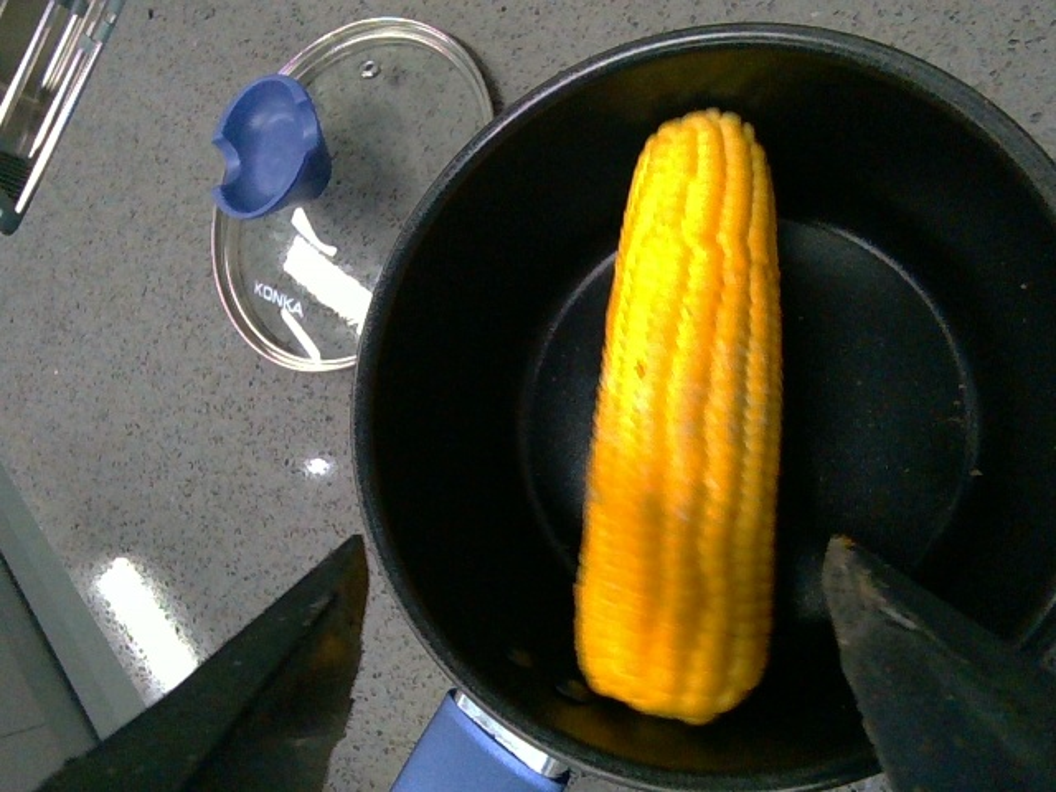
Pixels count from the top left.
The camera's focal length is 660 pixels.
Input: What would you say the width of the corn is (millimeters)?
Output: about 49 millimeters
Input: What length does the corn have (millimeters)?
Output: about 160 millimeters
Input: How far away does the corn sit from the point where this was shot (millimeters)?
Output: about 165 millimeters
